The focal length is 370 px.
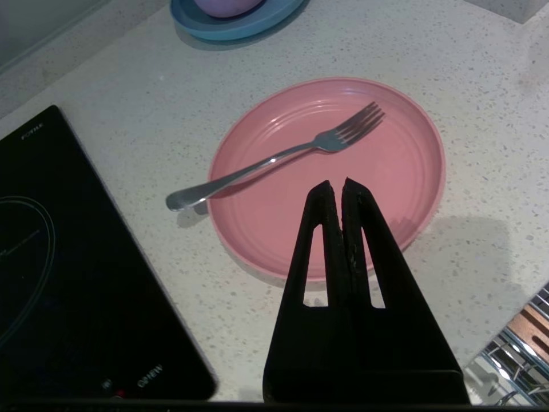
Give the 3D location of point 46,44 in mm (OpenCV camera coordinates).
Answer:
(-307, -217, 522)

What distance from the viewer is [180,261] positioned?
0.318 meters

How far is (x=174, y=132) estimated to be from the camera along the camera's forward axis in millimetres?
386

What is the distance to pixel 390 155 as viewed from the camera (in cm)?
29.8

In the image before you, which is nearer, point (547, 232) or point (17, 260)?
point (547, 232)

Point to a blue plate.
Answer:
(233, 23)

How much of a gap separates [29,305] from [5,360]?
0.044m

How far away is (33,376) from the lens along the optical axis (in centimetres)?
30.2

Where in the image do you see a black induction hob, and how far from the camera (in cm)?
[22,275], 35.2 cm

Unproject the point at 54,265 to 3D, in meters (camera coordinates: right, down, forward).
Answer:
(-0.199, 0.054, 0.347)

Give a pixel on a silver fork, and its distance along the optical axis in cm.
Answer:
(279, 157), 31.5 cm

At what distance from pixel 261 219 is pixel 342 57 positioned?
0.615 feet

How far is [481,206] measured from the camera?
0.271m

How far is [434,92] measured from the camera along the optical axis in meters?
0.317

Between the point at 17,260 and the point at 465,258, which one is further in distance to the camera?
the point at 17,260

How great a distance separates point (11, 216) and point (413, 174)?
391 millimetres

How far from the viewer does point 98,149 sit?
1.321ft

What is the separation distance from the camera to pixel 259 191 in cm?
31.3

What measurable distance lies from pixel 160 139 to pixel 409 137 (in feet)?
0.795
